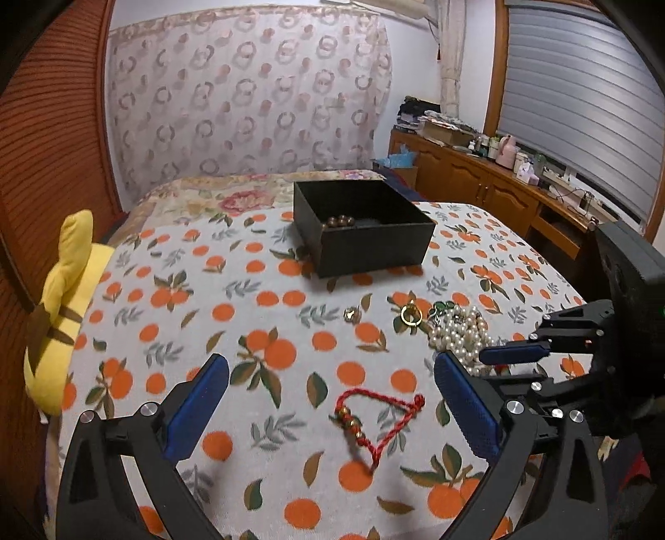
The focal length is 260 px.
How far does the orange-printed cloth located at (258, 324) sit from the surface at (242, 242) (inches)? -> Around 5.1 inches, point to point.
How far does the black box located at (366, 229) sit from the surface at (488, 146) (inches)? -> Around 77.1 inches, point to point.
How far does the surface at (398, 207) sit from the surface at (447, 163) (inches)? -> Around 64.1 inches, point to point.
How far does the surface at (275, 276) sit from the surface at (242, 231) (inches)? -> Around 4.1 inches, point to point.
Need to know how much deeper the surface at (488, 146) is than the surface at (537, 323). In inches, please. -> Something like 48.5 inches.
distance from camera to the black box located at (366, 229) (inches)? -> Close to 9.0 inches.
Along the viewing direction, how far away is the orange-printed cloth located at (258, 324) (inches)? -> About 8.1 inches from the camera.
